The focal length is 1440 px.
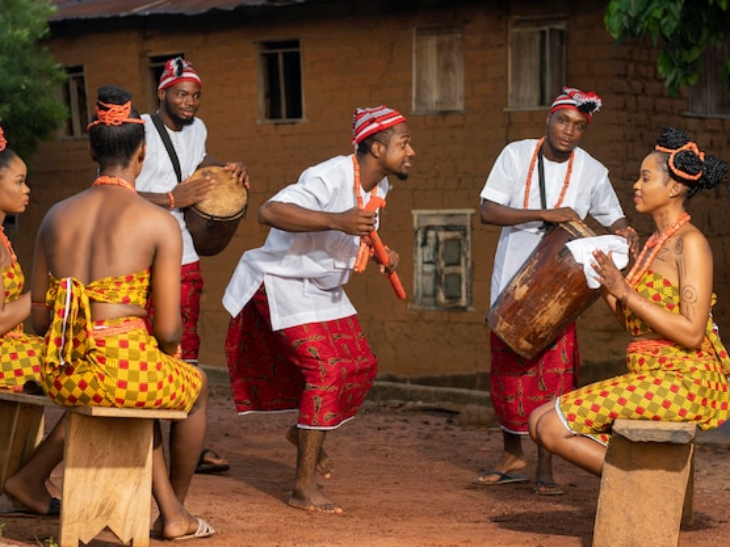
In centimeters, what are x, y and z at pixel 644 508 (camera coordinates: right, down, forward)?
(113, 96, 588)

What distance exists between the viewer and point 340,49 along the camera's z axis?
54.6ft

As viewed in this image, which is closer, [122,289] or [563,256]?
[122,289]

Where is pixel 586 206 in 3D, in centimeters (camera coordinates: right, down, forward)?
(121, -37, 791)

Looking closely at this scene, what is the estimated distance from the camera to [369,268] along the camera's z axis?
16330 mm

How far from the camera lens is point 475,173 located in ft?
52.0

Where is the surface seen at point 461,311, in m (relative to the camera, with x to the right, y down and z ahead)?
(1.08, 0.42, 16.09)

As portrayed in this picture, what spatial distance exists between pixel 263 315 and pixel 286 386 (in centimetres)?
45

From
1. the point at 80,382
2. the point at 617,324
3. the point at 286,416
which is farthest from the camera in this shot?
the point at 617,324

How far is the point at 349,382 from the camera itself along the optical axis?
7066 millimetres

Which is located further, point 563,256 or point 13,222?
point 13,222

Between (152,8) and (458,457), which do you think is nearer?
(458,457)

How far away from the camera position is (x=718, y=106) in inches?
650

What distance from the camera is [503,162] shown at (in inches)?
310

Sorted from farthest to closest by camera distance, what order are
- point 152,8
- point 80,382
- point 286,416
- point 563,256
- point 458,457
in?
1. point 152,8
2. point 286,416
3. point 458,457
4. point 563,256
5. point 80,382

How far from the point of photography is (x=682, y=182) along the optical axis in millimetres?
6024

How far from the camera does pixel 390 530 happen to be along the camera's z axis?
647 cm

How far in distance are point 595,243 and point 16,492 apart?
2798mm

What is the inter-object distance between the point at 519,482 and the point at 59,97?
13.1 m

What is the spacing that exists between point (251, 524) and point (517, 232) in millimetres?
2307

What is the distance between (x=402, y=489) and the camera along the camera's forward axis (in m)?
7.74

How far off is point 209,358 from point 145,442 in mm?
12621

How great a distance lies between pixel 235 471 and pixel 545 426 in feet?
8.88
